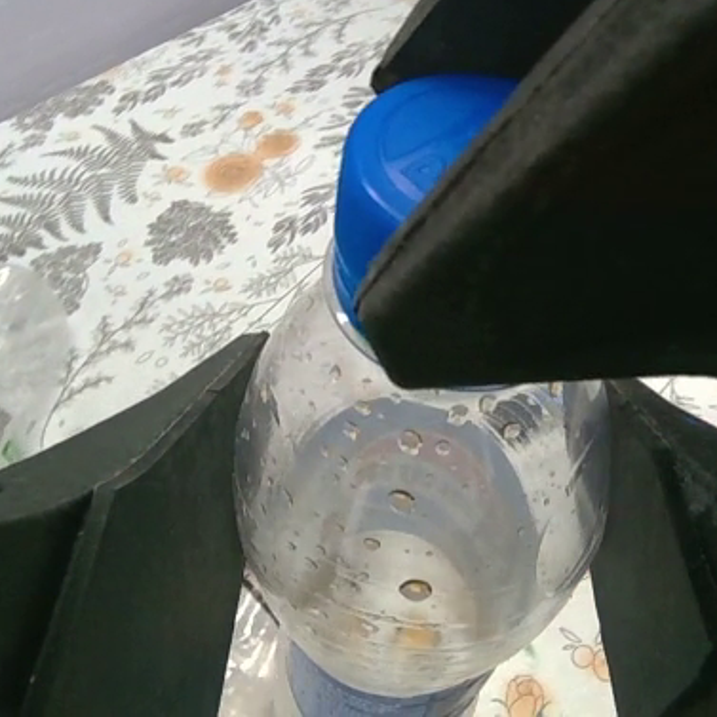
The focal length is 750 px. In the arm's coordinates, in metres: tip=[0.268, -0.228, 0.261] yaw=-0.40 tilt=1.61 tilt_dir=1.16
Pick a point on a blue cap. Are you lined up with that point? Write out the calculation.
Blue cap: at (406, 137)
Spot straight below the gripper: (439, 667)
Error right in the image ≈ 0.002 m
Error up in the image ≈ -0.026 m (measured in the arm's xy plane; from this camera angle, the point appears above the landing spot)
Image right, in the arm's axes = (cos(yaw), sin(yaw)) = (cos(-0.40), sin(-0.40)) = (0.921, -0.389)
Image up, in the arm's axes = (-sin(yaw), cos(yaw)) = (0.389, 0.921)
Move = error right × image right + error up × image up = 0.002 × (0.921, -0.389) + (-0.026) × (0.389, 0.921) = (-0.008, -0.025) m
Target = tip + move = (0.268, -0.228) + (-0.008, -0.025) = (0.260, -0.253) m
Length of the move = √((-0.008)² + (-0.025)²) = 0.026 m
Lined up (within 0.02 m)? 0.026 ≥ 0.02, so no
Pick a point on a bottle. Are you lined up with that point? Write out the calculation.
Bottle: at (423, 525)
Spot straight below the gripper: (439, 667)
Error right in the image ≈ 0.003 m
Error up in the image ≈ -0.048 m (measured in the arm's xy plane; from this camera angle, the point appears above the landing spot)
Image right, in the arm's axes = (cos(yaw), sin(yaw)) = (cos(-0.40), sin(-0.40)) = (0.921, -0.389)
Image up, in the arm's axes = (-sin(yaw), cos(yaw)) = (0.389, 0.921)
Move = error right × image right + error up × image up = 0.003 × (0.921, -0.389) + (-0.048) × (0.389, 0.921) = (-0.016, -0.045) m
Target = tip + move = (0.268, -0.228) + (-0.016, -0.045) = (0.252, -0.273) m
Length of the move = √((-0.016)² + (-0.045)²) = 0.048 m
Lined up (within 0.02 m)? 0.048 ≥ 0.02, so no
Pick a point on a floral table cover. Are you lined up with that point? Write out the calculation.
Floral table cover: at (164, 189)
Spot straight below the gripper: (439, 667)
Error right in the image ≈ -0.189 m
Error up in the image ≈ 0.303 m
Image right, in the arm's axes = (cos(yaw), sin(yaw)) = (cos(-0.40), sin(-0.40)) = (0.921, -0.389)
Image up, in the arm's axes = (-sin(yaw), cos(yaw)) = (0.389, 0.921)
Move = error right × image right + error up × image up = -0.189 × (0.921, -0.389) + 0.303 × (0.389, 0.921) = (-0.056, 0.353) m
Target = tip + move = (0.268, -0.228) + (-0.056, 0.353) = (0.212, 0.125) m
Length of the move = √((-0.056)² + 0.353²) = 0.357 m
Lined up (within 0.02 m)? 0.357 ≥ 0.02, so no
